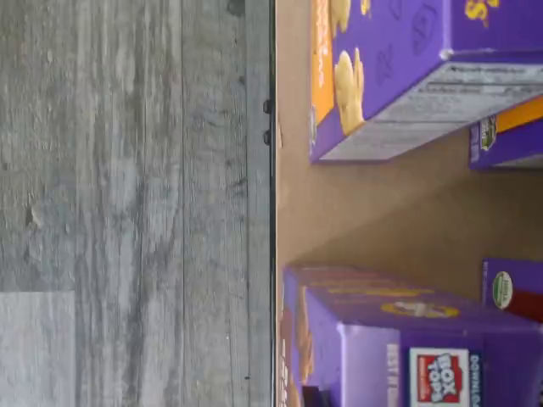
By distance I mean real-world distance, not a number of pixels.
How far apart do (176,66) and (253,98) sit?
0.060 metres

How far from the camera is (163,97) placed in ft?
1.233

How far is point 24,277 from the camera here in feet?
1.187

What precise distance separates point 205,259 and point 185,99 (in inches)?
4.68

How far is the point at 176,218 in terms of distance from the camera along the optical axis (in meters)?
0.374

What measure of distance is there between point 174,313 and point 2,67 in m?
0.213

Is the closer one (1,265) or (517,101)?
(517,101)

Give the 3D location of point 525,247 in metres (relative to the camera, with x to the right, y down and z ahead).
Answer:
(0.155, 0.022, 0.324)

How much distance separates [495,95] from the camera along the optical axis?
15.1 cm

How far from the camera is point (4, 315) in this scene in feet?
1.181

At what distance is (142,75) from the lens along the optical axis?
375 millimetres

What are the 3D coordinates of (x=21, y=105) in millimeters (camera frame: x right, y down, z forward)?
(-182, -76, 365)

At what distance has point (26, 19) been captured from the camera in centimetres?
36.7

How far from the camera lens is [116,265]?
36.9cm

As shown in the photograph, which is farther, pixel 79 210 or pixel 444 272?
pixel 79 210

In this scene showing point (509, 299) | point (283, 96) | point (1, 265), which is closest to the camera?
point (509, 299)

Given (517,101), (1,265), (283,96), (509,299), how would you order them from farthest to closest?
(1,265)
(283,96)
(509,299)
(517,101)

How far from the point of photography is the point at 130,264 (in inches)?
14.56

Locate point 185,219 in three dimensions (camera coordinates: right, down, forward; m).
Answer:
(-0.069, 0.005, 0.375)

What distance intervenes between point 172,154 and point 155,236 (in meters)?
0.061

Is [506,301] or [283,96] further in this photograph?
[283,96]

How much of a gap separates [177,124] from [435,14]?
0.278m

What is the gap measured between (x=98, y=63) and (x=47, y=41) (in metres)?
0.039
